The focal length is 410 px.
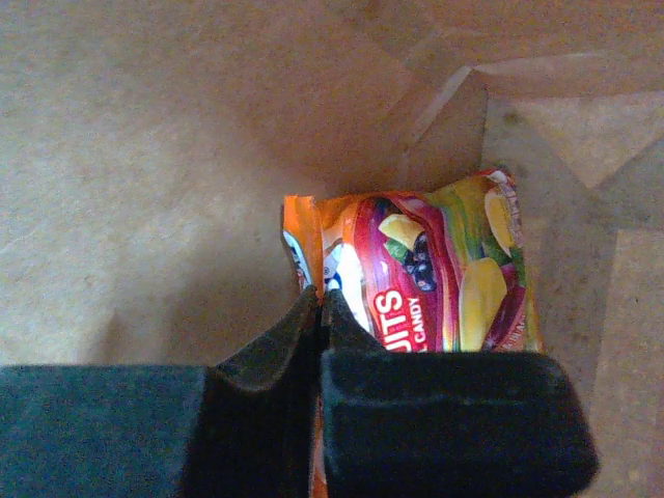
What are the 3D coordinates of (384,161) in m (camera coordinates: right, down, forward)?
(0.021, -0.041, 0.197)

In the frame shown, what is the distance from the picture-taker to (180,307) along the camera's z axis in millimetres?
145

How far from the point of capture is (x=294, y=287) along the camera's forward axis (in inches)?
6.78

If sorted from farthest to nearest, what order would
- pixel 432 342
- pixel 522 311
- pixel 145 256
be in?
pixel 522 311 > pixel 432 342 > pixel 145 256

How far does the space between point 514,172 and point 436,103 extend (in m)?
0.067

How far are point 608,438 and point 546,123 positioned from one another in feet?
0.572

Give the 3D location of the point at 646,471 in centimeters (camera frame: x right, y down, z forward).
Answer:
(15.8, 11.6, 20.9)

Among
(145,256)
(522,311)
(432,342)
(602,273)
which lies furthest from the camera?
(602,273)

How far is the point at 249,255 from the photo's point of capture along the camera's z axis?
0.522ft

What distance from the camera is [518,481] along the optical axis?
0.029 meters

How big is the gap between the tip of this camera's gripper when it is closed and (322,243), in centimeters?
2.0

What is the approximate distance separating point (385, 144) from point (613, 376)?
0.564ft

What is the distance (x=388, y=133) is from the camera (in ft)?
0.634

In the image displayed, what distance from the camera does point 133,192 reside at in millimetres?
128

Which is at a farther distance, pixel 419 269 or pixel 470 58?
pixel 470 58

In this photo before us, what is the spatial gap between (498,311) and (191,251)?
0.418 ft

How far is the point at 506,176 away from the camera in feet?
0.654

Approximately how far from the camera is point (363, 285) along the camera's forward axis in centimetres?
15.5

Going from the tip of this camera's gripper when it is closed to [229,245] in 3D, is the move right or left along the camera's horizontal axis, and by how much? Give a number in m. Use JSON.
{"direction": "left", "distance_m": 0.038}

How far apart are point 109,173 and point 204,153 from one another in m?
0.031

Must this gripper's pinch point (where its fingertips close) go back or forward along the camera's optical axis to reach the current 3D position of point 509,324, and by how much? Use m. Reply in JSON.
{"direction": "forward", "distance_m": 0.029}

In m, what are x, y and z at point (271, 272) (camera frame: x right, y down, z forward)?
(-0.028, 0.011, 0.165)

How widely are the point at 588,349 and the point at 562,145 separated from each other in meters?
0.113

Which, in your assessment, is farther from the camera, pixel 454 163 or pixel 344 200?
pixel 454 163

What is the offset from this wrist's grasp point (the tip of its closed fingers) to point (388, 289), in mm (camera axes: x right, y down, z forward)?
(22, 0, 7)

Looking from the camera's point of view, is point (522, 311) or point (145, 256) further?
point (522, 311)

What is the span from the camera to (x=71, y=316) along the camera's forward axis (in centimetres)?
12.2
